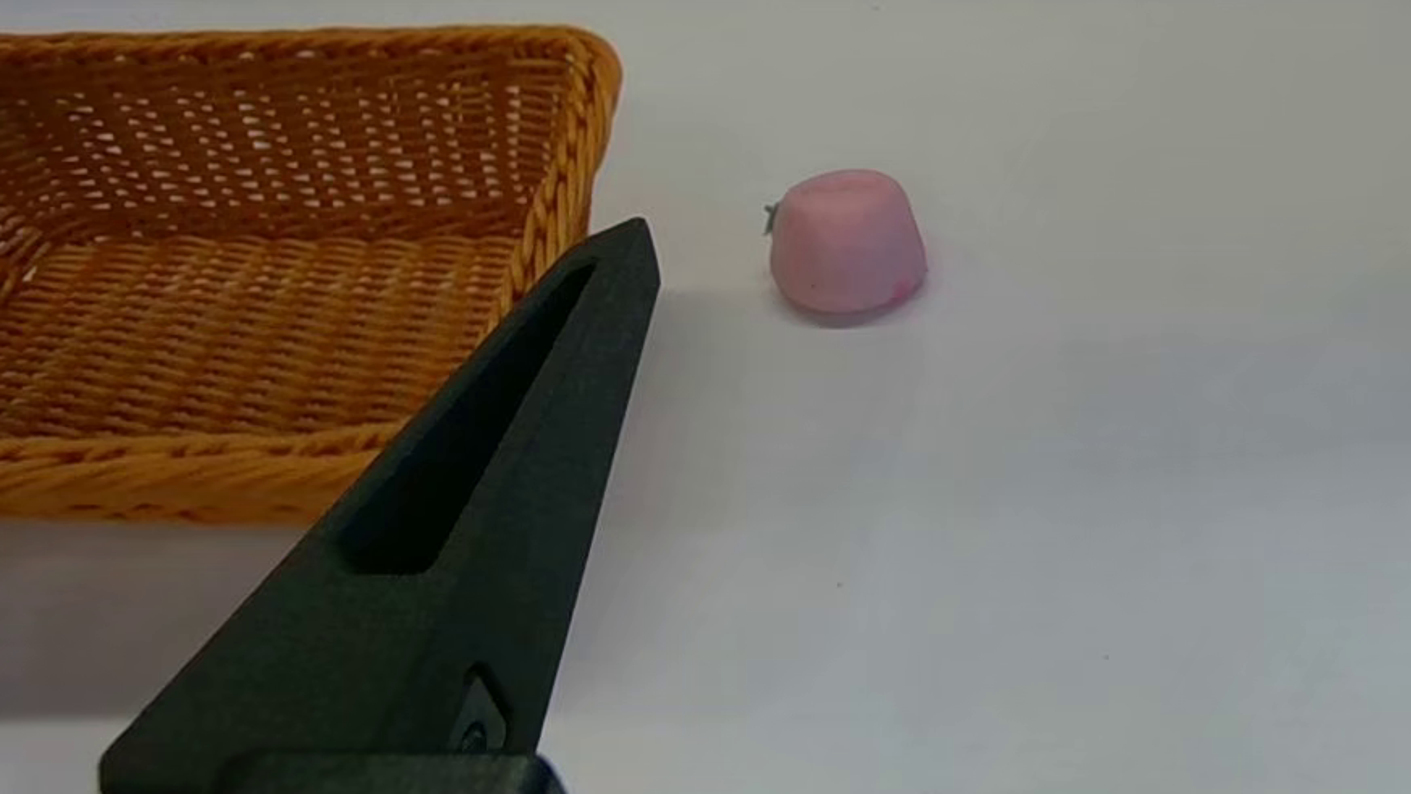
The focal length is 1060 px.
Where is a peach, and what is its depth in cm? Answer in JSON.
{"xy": [847, 244], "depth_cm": 42.6}
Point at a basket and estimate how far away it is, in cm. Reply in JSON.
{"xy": [243, 190], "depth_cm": 47.0}
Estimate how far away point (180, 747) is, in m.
0.064
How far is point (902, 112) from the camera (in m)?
0.564
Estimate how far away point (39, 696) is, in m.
0.330
